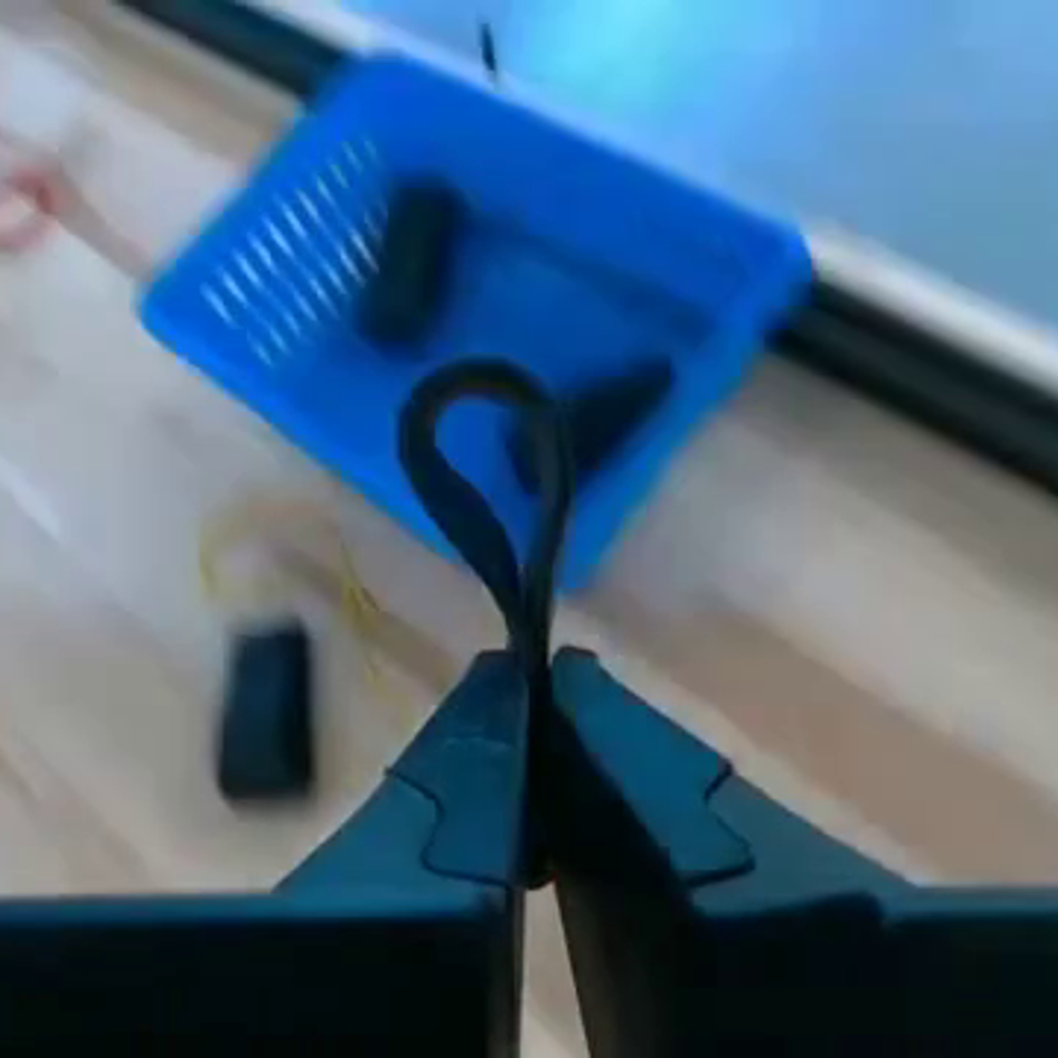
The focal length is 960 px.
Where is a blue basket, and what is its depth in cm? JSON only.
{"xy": [621, 268], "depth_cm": 28.1}
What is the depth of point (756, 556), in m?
0.26
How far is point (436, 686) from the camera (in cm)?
27.0
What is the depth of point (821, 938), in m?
0.04
